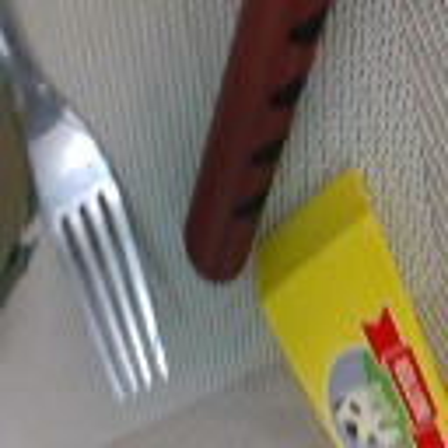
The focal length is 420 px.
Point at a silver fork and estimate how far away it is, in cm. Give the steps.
Location: (82, 204)
Edges: (48, 215), (116, 188)
Size in pixels = sqrt((116 - 48)^2 + (215 - 188)^2) = 73 px
Actual size: about 2.3 cm
Distance = focal length * actual size / size in pixels = 420 * 2.3 / 73 = 13.2 cm
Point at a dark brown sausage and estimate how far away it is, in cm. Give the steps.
Location: (274, 50)
Edges: (213, 122), (280, 143)
Size in pixels = sqrt((280 - 213)^2 + (143 - 122)^2) = 70 px
Actual size: about 1.7 cm
Distance = focal length * actual size / size in pixels = 420 * 1.7 / 70 = 10.2 cm
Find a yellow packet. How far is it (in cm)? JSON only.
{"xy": [334, 302], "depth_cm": 11.9}
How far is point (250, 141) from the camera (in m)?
0.100
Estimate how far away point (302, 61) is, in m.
0.095
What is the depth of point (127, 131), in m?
0.122
